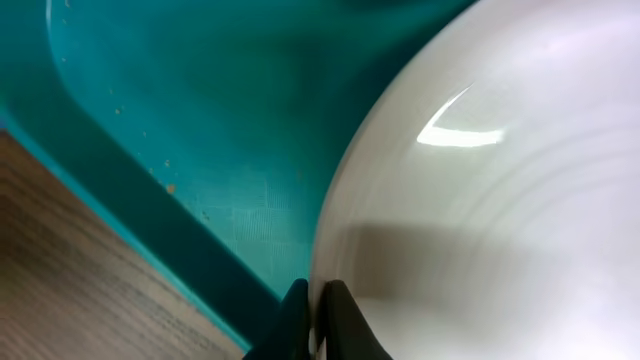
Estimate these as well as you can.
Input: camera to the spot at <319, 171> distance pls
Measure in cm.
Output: around 10.9 centimetres
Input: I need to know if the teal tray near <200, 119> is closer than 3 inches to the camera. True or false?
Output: false
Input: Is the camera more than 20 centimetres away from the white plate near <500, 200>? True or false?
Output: false
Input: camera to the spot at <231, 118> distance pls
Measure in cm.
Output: around 10.8 centimetres
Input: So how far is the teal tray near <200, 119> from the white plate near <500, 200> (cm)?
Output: around 9.8 centimetres
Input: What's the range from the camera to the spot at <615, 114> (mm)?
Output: around 84 millimetres
